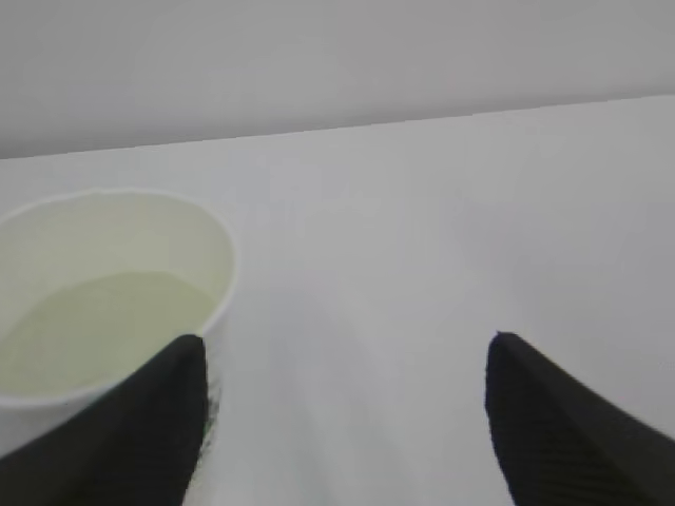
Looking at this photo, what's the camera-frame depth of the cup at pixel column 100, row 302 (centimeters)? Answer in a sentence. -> The z-distance from the camera to the cup at pixel column 100, row 302 is 19.3 cm.
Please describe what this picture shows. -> The picture shows a pale, round-rimmed container resembling a cup or bowl on a plain white surface, with two dark gripper fingers at the lower edge of the view.
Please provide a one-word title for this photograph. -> Cup
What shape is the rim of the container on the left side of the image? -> The rim of the container is rounded, appearing as an oval from this angle.
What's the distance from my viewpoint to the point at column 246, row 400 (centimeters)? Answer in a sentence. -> In this image, the depth of the point at column 246, row 400 is roughly 24.9 cm.
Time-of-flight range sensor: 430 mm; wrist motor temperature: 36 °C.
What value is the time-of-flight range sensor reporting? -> The time-of-flight range sensor is reporting 430 mm.
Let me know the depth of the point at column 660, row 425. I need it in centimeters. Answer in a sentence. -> The distance between the lens and the point at column 660, row 425 is 25.1 cm.
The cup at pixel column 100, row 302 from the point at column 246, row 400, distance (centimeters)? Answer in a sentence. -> The segment joining the cup at pixel column 100, row 302 and the point at column 246, row 400 has a length of 9.0 cm.
